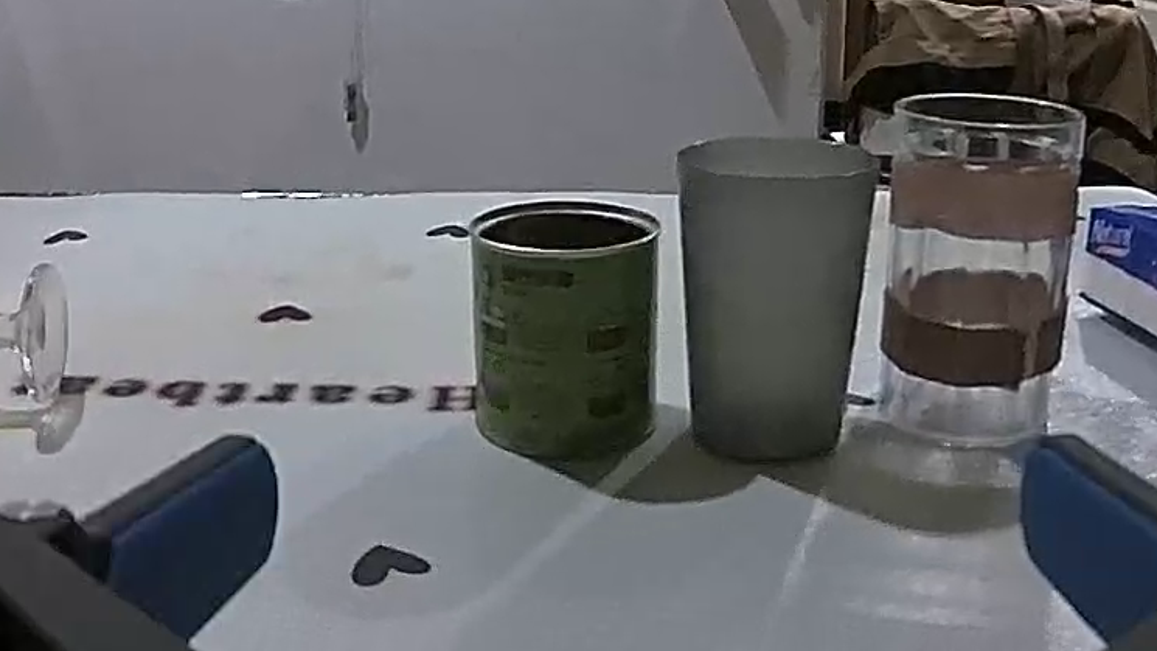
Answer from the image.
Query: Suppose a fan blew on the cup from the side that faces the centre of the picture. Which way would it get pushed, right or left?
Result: Right.
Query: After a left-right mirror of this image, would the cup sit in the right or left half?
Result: Left.
